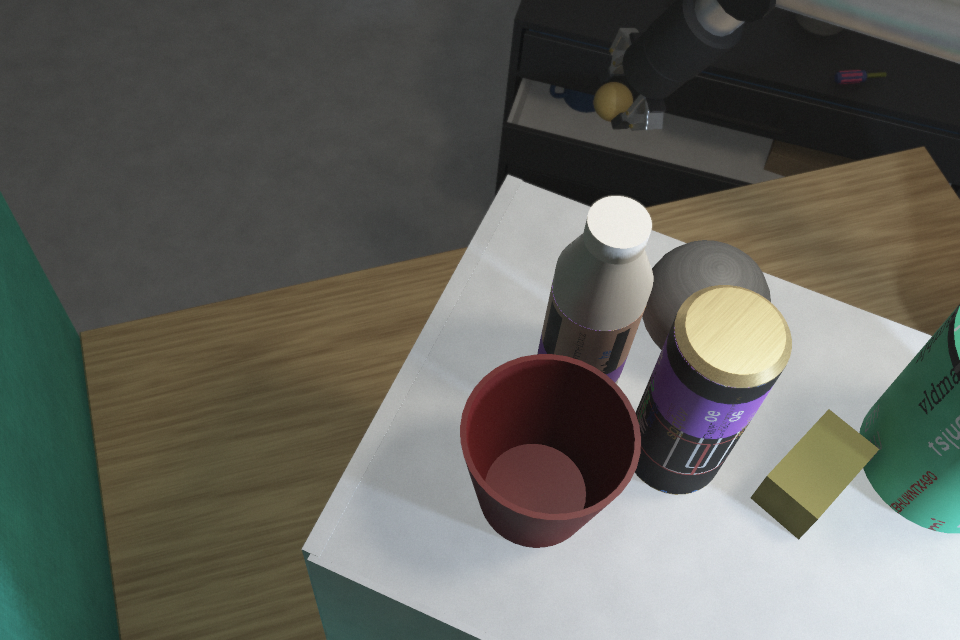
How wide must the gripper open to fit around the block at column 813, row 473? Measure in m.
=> The width across the block at column 813, row 473 works out to 0.032m.
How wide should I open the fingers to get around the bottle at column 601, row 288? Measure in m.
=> A gripper closing on the bottle at column 601, row 288 needs an opening of about 0.047m.
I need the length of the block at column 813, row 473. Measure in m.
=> At full length, the block at column 813, row 473 measures close to 0.064m.
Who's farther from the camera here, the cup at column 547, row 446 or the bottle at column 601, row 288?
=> Looking at the cup at column 547, row 446 and the bottle at column 601, row 288, the one further back is the cup.
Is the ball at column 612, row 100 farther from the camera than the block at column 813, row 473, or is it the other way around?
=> Given the ball at column 612, row 100 and the block at column 813, row 473, the farther one from the lens is the ball.
